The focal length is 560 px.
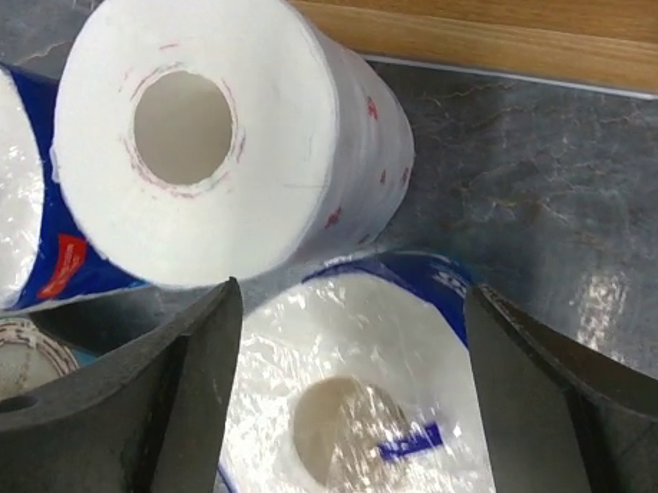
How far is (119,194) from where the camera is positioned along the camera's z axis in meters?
0.197

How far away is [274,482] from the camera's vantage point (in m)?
0.190

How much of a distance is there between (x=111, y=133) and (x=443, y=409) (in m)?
0.144

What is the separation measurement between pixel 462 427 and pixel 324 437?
4.5 centimetres

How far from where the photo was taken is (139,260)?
0.196 metres

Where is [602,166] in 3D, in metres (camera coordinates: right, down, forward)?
(0.126, -0.037, 0.249)

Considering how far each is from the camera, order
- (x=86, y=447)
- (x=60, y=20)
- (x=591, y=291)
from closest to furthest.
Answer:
(x=86, y=447), (x=591, y=291), (x=60, y=20)

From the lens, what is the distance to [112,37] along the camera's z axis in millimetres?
195

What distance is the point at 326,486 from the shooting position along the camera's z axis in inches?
7.22

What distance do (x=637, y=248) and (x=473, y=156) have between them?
0.085 metres

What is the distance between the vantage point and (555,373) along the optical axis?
8.6 cm

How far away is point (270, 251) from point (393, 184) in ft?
0.302

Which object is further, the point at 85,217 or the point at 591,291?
the point at 591,291

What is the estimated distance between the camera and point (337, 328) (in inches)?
7.02

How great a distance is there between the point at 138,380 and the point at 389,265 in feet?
0.347

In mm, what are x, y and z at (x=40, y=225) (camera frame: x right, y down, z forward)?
(-107, -8, 214)

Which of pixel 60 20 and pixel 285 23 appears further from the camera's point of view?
pixel 60 20

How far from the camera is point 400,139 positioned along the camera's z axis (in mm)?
251

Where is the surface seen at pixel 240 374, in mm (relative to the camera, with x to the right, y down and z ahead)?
(-30, 43, 192)

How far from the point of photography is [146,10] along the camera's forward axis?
0.622 ft

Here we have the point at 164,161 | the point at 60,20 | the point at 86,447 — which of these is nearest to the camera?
the point at 86,447

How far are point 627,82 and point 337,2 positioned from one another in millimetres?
141

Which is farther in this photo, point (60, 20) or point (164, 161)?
point (60, 20)
